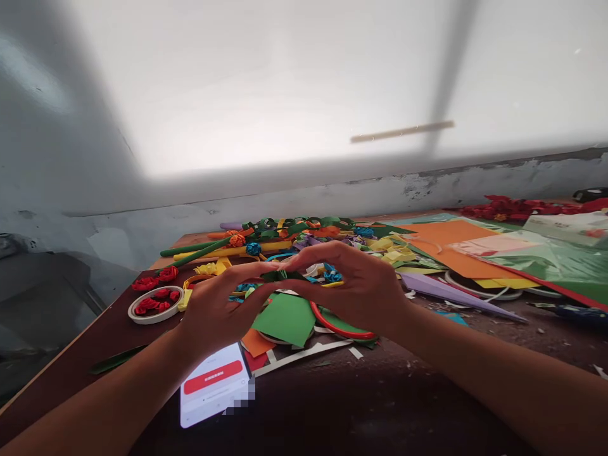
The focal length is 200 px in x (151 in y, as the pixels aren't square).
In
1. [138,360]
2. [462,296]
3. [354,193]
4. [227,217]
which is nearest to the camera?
[138,360]

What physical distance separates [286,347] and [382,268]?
0.191m

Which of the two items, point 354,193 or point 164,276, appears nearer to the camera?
point 164,276

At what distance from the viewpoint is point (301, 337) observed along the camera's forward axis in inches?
9.97

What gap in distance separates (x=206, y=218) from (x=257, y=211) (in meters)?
0.191

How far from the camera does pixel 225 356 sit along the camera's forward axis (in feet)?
0.739

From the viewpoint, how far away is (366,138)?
654 mm

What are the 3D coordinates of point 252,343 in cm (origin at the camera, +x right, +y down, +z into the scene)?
(-6.7, 19.6, 24.8)

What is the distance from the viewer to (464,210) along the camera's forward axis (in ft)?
2.519

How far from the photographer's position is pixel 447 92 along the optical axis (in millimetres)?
607

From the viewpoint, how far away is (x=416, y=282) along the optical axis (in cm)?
37.0

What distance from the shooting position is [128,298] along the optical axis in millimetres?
342

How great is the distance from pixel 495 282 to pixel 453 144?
599 mm

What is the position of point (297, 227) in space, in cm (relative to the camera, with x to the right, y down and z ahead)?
(-1.7, -0.2, 45.9)

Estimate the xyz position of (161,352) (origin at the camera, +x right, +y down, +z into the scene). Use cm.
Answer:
(-13.2, 15.3, 16.4)

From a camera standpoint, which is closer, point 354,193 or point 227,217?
point 227,217

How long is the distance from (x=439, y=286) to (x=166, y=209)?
30.66 inches

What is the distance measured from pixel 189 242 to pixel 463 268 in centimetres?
68.4

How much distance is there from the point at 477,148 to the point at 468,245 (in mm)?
505

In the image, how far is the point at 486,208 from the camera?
2.351ft

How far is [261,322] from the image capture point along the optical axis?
27.4 centimetres

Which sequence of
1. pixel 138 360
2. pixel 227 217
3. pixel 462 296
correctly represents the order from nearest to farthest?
pixel 138 360 < pixel 462 296 < pixel 227 217

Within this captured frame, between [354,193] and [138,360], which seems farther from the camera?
[354,193]
